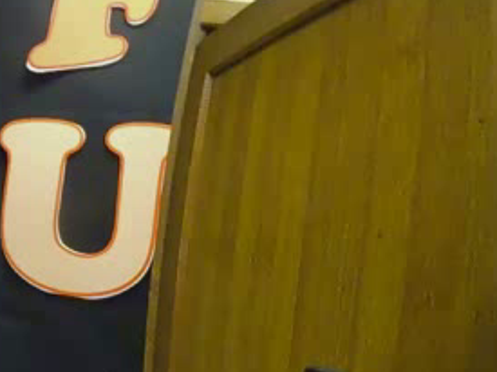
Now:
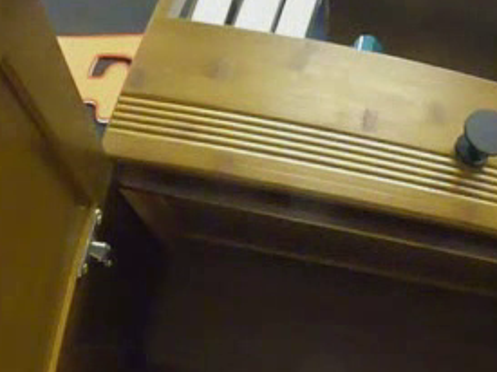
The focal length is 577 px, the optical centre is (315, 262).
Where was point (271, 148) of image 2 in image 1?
hidden
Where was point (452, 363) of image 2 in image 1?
out of view
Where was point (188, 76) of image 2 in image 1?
out of view
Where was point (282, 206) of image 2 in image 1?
hidden
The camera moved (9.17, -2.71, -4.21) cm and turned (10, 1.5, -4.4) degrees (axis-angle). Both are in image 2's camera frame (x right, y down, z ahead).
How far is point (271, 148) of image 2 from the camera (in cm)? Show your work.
Same point in image 1: hidden, so can't triangulate
Estimated depth ≈ 41.7 cm
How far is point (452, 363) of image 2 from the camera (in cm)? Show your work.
Same point in image 1: out of view, so can't triangulate
Estimated depth ≈ 74.0 cm
